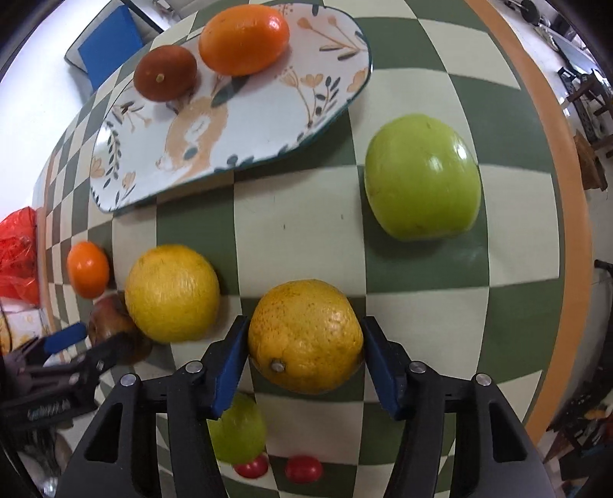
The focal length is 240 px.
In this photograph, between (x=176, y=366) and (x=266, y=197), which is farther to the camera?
(x=176, y=366)

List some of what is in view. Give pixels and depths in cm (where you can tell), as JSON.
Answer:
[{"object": "orange fruit", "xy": [244, 38]}, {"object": "red bag", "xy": [17, 257]}, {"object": "brownish fruit", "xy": [166, 72]}, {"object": "large green apple", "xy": [422, 177], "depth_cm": 8.0}, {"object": "small green fruit", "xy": [238, 429], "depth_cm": 11.4}, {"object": "patterned oval plate", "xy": [268, 126], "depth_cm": 12.7}]

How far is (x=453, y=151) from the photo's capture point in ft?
0.248

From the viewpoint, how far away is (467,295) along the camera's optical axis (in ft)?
0.375

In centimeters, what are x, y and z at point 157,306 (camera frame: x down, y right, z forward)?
(2.3, -7.4, 10.2)

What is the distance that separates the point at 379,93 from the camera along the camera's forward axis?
0.118 m

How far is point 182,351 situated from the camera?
0.546 feet

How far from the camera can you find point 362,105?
12.2 cm

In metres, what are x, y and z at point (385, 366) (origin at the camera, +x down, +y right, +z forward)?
(0.037, 0.028, 0.073)

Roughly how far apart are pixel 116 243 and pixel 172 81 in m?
0.161

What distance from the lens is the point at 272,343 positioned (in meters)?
0.084

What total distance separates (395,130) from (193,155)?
0.132 metres

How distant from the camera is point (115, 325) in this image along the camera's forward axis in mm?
132

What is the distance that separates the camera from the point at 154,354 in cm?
17.7

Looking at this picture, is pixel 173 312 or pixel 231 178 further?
pixel 231 178

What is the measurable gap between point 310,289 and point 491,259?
11.0 centimetres

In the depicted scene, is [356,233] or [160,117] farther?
[160,117]

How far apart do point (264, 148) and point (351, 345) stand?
10.6 cm
